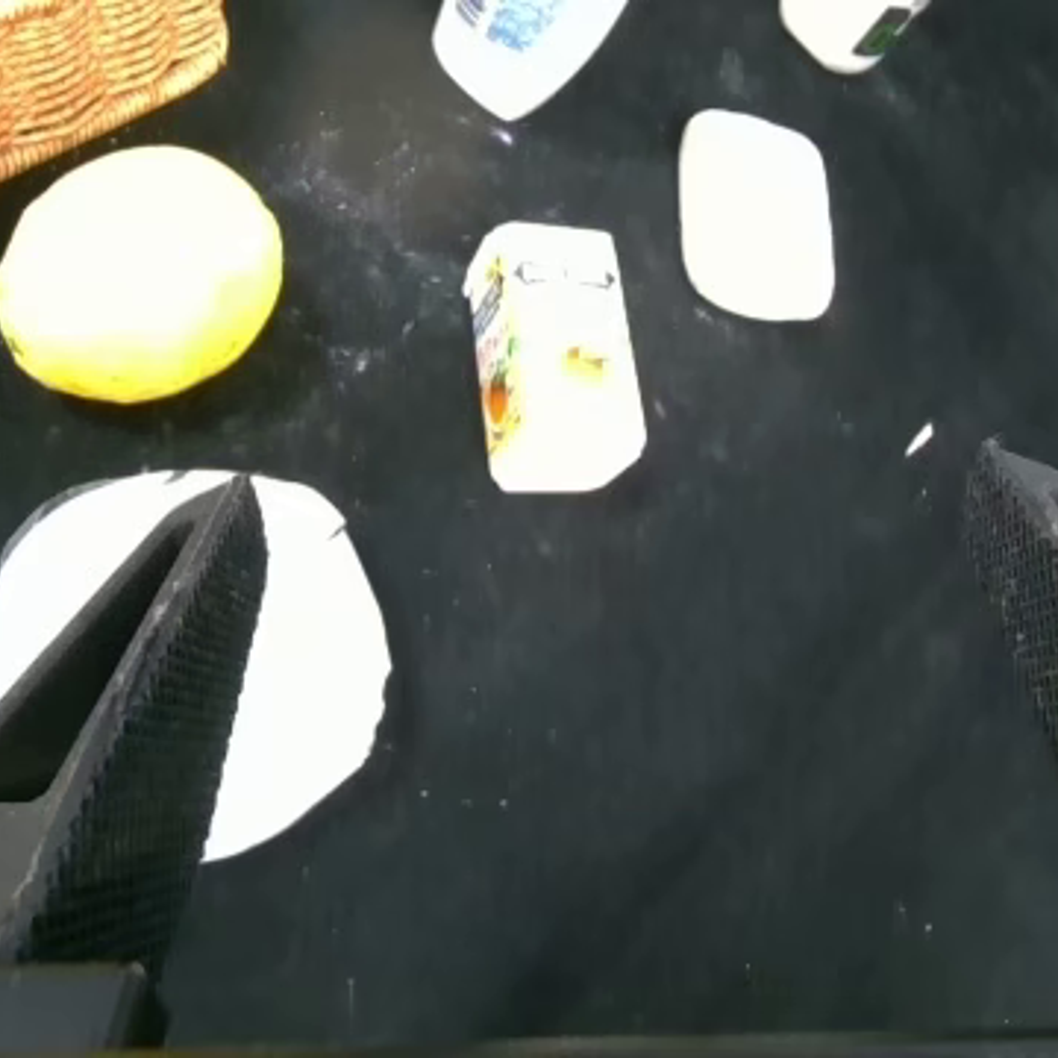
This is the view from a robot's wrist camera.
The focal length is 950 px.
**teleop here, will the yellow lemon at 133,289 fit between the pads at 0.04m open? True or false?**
False

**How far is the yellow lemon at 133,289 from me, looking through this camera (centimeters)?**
24.8cm from the camera.

